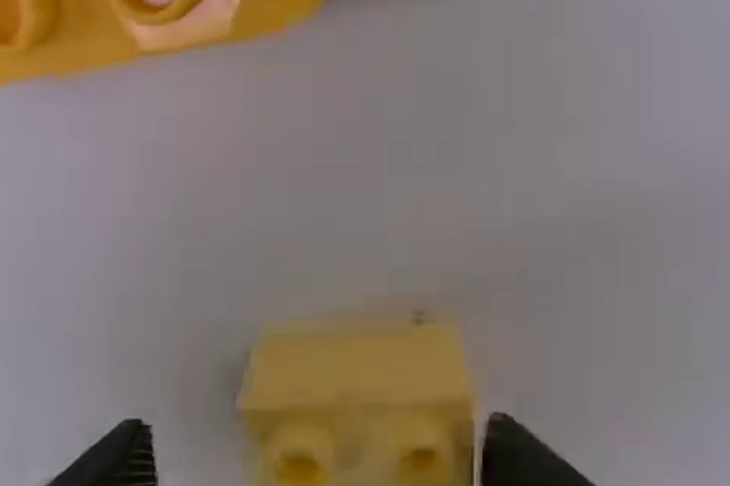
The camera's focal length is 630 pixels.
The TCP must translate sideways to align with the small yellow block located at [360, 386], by 0.006 metres right.
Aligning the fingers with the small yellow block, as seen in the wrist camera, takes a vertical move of 0.016 metres up.
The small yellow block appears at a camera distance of 0.085 metres.
